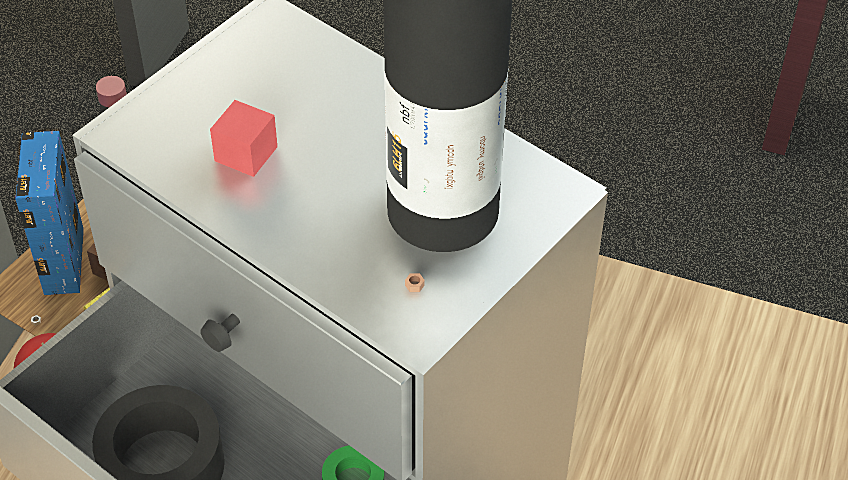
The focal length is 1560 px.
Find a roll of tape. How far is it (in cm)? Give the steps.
Location: (155, 417)
Endpoints: (94, 432), (219, 432)
Apparent span = 219 - 94 = 125 px
Physical span ≈ 11.1 cm
Distance from the camera = focal length · physical span / apparent span = 1560 · 11.1 / 125 = 138.5 cm
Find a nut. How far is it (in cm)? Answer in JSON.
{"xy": [414, 278], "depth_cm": 117.7}
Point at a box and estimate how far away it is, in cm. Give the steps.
Location: (50, 212)
Endpoints: (29, 133), (69, 292)
Apparent span = √((69 - 29)² + (292 - 133)²) = 164 px
Physical span ≈ 18.7 cm
Distance from the camera = focal length · physical span / apparent span = 1560 · 18.7 / 164 = 177.9 cm
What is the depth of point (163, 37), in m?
3.12
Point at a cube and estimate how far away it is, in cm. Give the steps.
Location: (244, 138)
Endpoints: (213, 125), (274, 149)
Apparent span = √((274 - 213)² + (149 - 125)²) = 66 px
Physical span ≈ 5.4 cm
Distance from the camera = focal length · physical span / apparent span = 1560 · 5.4 / 66 = 127.6 cm
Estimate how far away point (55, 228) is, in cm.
165.9
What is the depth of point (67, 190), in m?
1.71
